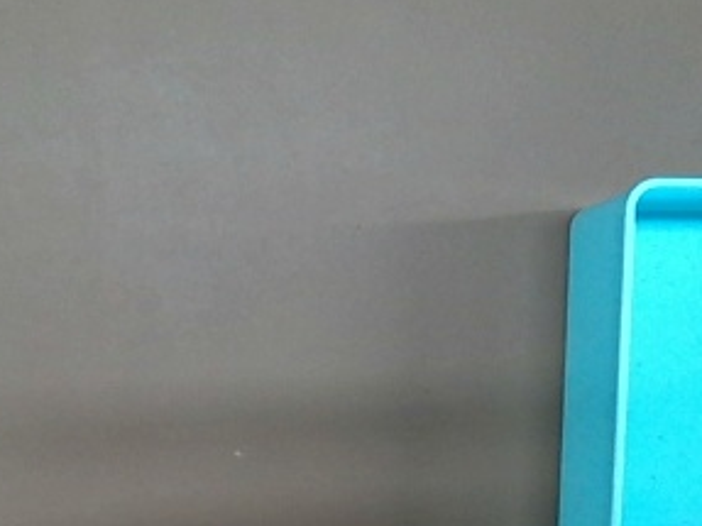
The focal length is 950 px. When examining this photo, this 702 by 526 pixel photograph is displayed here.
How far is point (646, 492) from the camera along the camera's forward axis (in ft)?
1.893

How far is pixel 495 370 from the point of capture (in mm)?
567

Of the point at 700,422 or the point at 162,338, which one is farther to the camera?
the point at 700,422

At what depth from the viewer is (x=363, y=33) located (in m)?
0.557

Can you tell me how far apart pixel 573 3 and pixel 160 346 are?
1.000ft

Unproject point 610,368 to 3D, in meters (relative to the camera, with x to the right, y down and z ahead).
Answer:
(0.127, 0.053, 0.483)

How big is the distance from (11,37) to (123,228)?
0.404 ft

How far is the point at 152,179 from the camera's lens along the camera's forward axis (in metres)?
0.543

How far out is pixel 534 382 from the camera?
57.0 cm

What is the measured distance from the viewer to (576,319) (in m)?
0.548

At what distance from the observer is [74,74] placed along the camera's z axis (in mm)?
537

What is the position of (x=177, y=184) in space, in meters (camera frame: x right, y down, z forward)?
(-0.100, -0.044, 0.544)

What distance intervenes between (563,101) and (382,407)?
0.666 ft

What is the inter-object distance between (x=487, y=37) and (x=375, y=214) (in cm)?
11.7

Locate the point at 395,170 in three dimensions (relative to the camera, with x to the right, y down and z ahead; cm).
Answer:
(2.4, -5.2, 55.9)

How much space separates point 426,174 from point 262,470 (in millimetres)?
197

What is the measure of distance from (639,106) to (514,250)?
108 millimetres

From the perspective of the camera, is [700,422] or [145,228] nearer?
[145,228]

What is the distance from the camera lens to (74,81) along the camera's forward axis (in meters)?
0.537

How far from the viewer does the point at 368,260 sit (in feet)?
1.830
